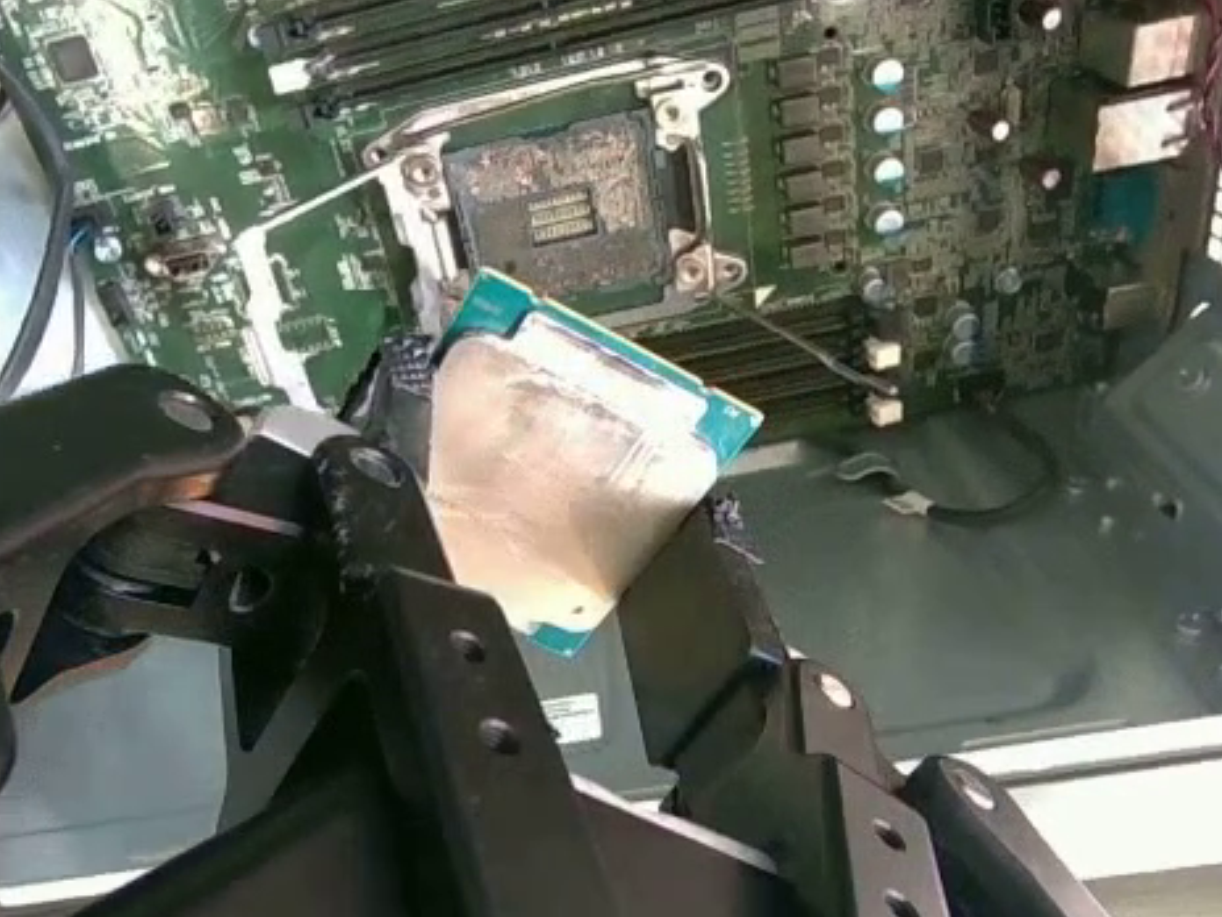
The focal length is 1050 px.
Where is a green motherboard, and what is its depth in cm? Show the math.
Location: (722, 127)
Endpoints: (77, 173), (1154, 173)
Apparent size = 1154 - 77 = 1077 px
True size ≈ 30.1 cm
Depth = focal length * true size / apparent size = 1050 * 30.1 / 1077 = 29.3 cm
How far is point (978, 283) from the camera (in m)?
0.315
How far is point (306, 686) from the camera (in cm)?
9.8
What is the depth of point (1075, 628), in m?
0.255
